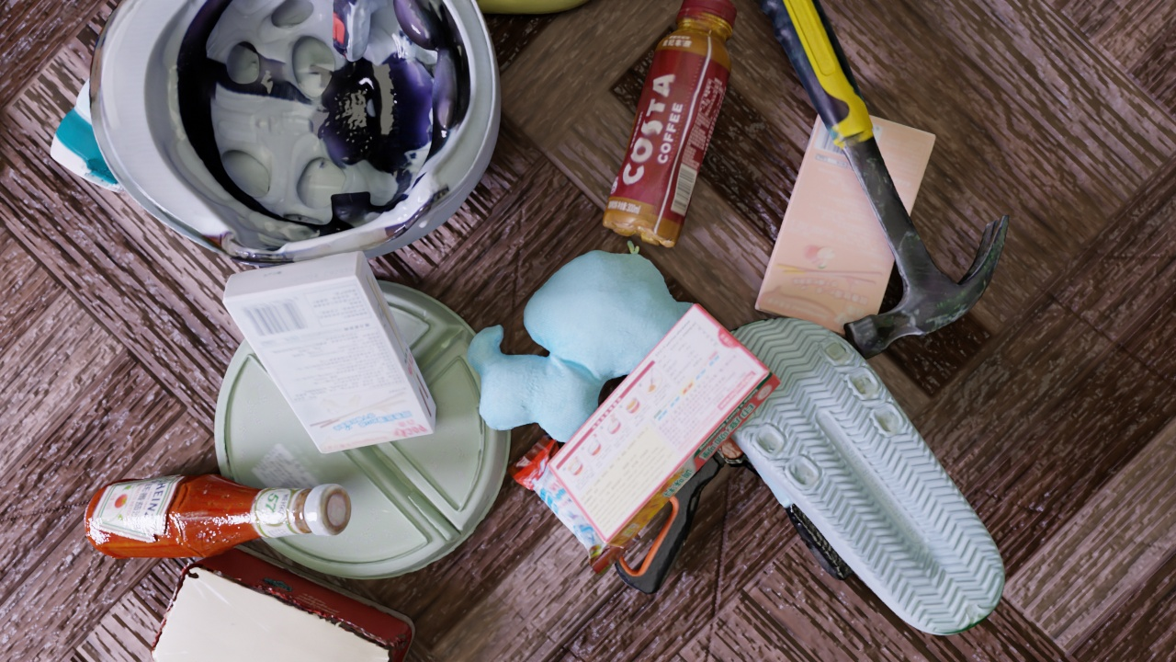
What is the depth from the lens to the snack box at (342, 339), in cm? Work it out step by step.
Edge pixels: (286, 264), (373, 444)
True span parallel to the image plane ≈ 13.1 cm
Span in pixels = √((373 − 286)² + (444 − 264)²) = 200 px
Focal length ≈ 840 px
Distance from the camera = focal length × true span / span in pixels = 840 × 13.1 / 200 = 55.0 cm
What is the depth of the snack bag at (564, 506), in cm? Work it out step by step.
Edge pixels: (527, 451), (619, 556)
True span parallel to the image plane ≈ 10.2 cm
Span in pixels = √((619 − 527)² + (556 − 451)²) = 140 px
Distance from the camera = focal length × true span / span in pixels = 840 × 10.2 / 140 = 61.2 cm
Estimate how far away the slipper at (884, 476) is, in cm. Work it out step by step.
Edge pixels: (747, 324), (964, 629)
True span parallel to the image plane ≈ 25.4 cm
Span in pixels = √((964 − 747)² + (629 − 324)²) = 374 px
Distance from the camera = focal length × true span / span in pixels = 840 × 25.4 / 374 = 57.0 cm
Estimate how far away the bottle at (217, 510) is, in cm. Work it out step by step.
Edge pixels: (84, 515), (352, 515)
True span parallel to the image plane ≈ 18.8 cm
Span in pixels = 352 − 84 = 268 px
Distance from the camera = focal length × true span / span in pixels = 840 × 18.8 / 268 = 58.9 cm
